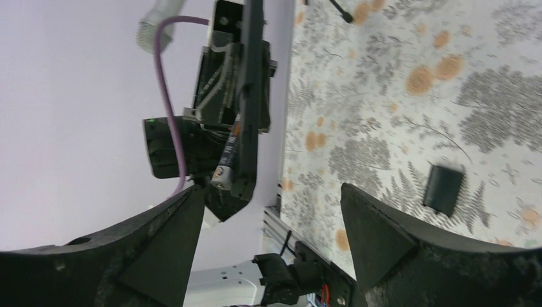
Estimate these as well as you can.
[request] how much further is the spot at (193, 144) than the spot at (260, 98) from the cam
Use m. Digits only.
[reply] 0.163
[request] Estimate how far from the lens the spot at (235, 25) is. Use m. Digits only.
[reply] 0.290
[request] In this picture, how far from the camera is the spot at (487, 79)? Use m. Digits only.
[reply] 0.295
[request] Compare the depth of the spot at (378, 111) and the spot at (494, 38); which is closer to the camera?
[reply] spot at (494, 38)
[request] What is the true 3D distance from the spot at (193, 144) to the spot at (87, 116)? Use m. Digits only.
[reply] 0.460
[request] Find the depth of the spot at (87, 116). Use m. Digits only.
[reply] 0.622
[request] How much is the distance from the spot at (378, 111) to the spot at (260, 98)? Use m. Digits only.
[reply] 0.334
